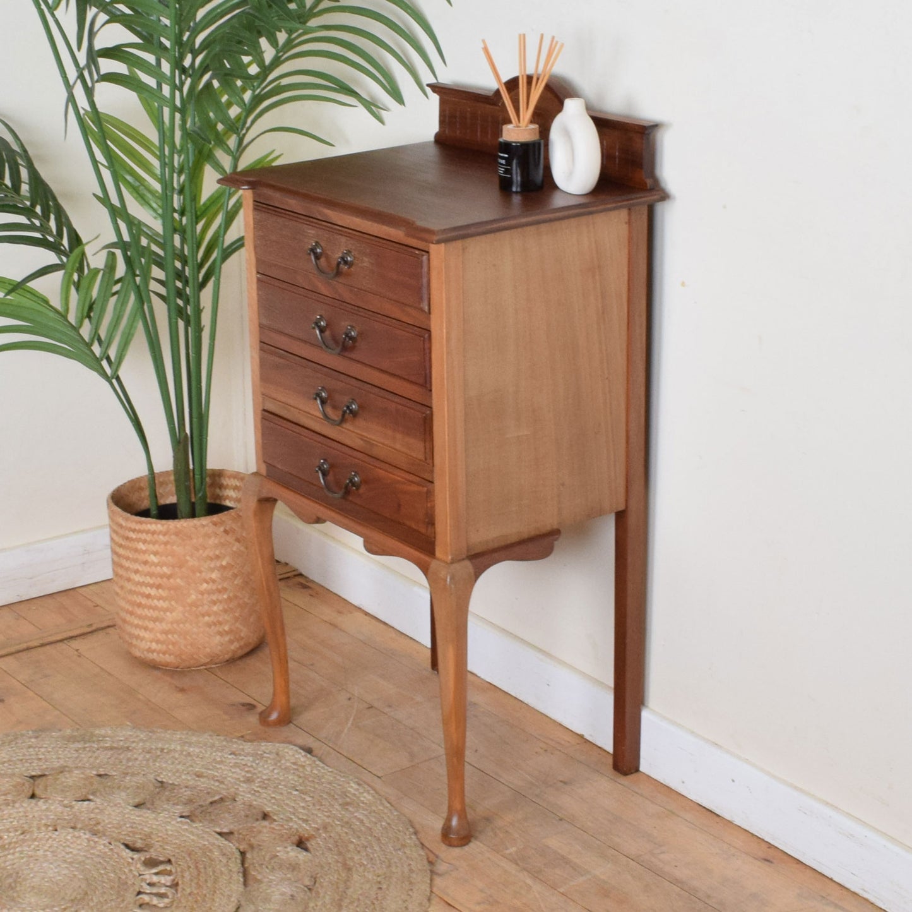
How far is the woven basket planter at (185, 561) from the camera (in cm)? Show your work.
Edges: (211, 469), (210, 666)
Physical span ≈ 31.7 cm
Span in the image = √((211 - 210)² + (666 - 469)²) = 197 px
Focal length ≈ 2350 px
Distance from the camera = focal length × physical span / span in the image = 2350 × 31.7 / 197 = 378.1 cm
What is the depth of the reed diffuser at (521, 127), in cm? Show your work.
Edges: (520, 34), (540, 189)
Physical span ≈ 21.3 cm
Span in the image = √((540 - 520)² + (189 - 34)²) = 156 px
Distance from the camera = focal length × physical span / span in the image = 2350 × 21.3 / 156 = 320.9 cm
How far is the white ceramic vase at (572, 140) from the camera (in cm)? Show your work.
Edges: (575, 97), (575, 194)
Physical span ≈ 13.1 cm
Span in the image = 194 - 97 = 97 px
Distance from the camera = focal length × physical span / span in the image = 2350 × 13.1 / 97 = 317.4 cm
